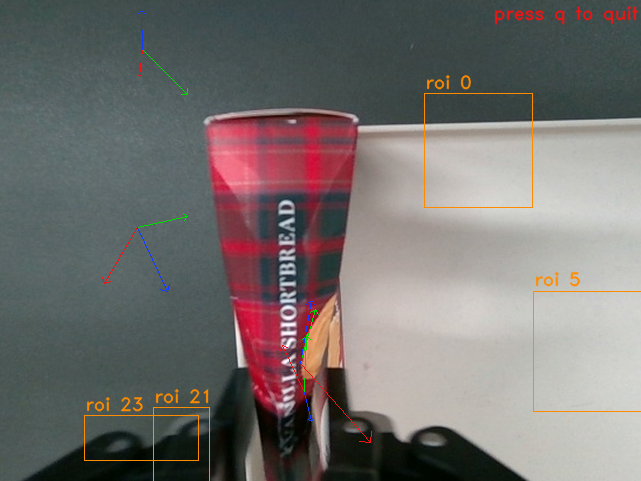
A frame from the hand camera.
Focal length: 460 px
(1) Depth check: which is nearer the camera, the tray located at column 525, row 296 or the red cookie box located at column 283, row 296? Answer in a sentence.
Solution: Between the tray located at column 525, row 296 and the red cookie box located at column 283, row 296, the one more in the foreground is the red cookie box.
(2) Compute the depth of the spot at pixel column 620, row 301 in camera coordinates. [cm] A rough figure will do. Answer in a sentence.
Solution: Relative to the camera, the spot at pixel column 620, row 301 sits at a depth of 25 centimetres.
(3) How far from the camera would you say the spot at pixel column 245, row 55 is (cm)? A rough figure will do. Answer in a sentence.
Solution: The spot at pixel column 245, row 55 lies at roughly 23 centimetres from the camera.
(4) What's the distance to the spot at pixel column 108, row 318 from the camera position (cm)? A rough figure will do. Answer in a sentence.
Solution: Measured from the camera, the spot at pixel column 108, row 318 is 25 centimetres away.
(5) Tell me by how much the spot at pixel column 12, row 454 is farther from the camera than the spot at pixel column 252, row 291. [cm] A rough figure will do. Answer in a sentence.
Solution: The difference in camera distance, the spot at pixel column 12, row 454 minus the spot at pixel column 252, row 291, is 13 centimetres.
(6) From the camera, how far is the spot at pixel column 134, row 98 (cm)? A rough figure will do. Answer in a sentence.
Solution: Along the camera's viewing axis, the spot at pixel column 134, row 98 is 23 centimetres out.
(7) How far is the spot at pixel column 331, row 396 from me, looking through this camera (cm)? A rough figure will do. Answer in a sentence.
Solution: The spot at pixel column 331, row 396 sits 13 centimetres from the camera.
